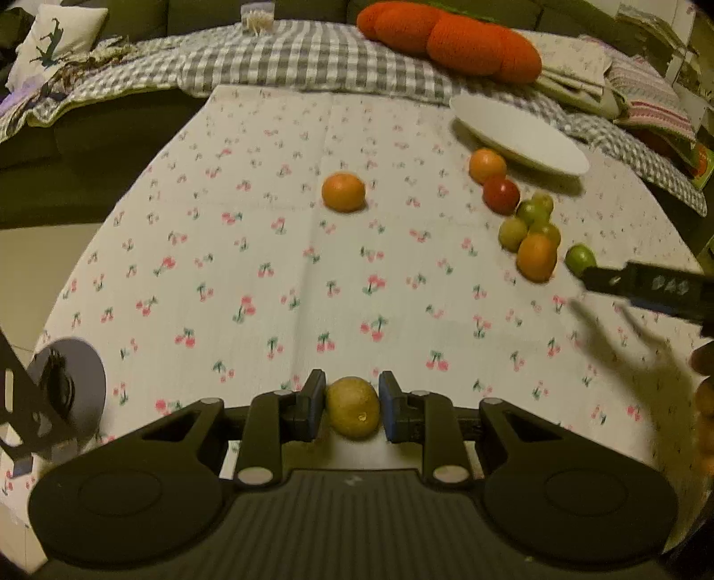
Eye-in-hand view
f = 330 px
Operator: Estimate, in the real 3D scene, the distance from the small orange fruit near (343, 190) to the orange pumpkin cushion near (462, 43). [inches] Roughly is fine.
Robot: 15
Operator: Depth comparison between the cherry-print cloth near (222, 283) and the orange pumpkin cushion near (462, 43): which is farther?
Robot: orange pumpkin cushion
